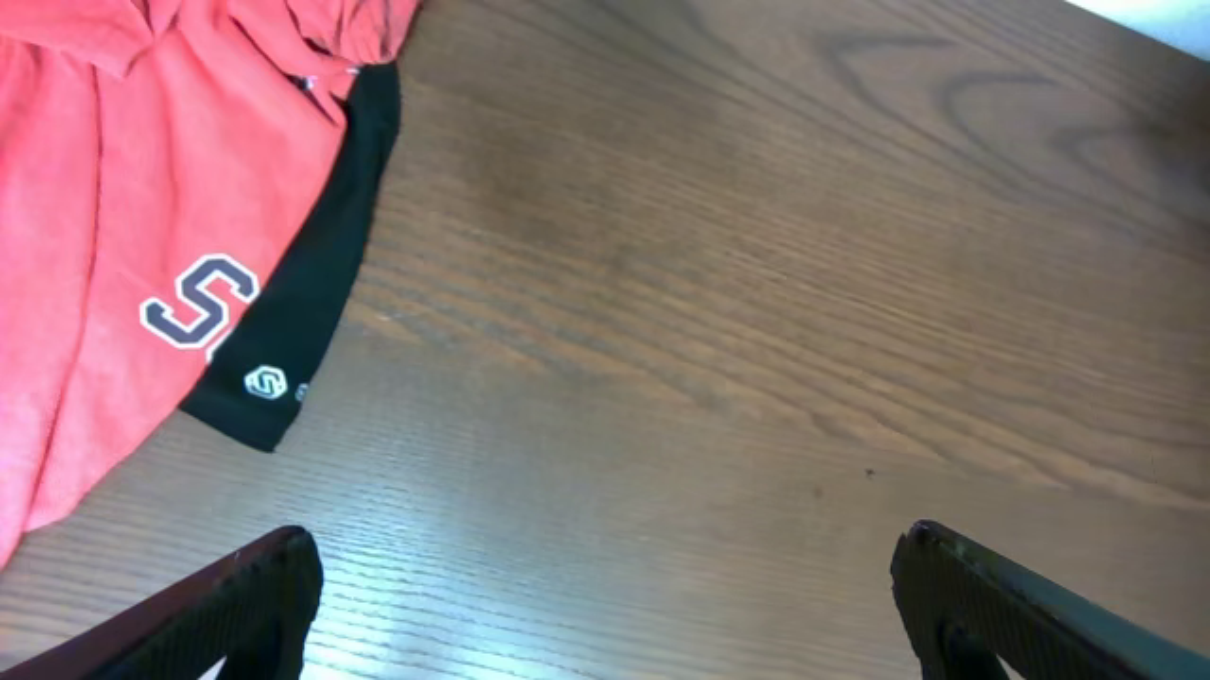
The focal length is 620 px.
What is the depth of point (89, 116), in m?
0.284
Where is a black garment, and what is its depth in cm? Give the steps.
Pixel: (250, 390)
Opposite edges: (226, 433), (400, 109)
Size in pixels = √((400 - 226)² + (433 - 109)²) = 368 px
Real size ≈ 19.4 cm
Depth = focal length × real size / size in pixels = 620 × 19.4 / 368 = 32.7 cm
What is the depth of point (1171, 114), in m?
0.469
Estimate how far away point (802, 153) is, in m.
0.397
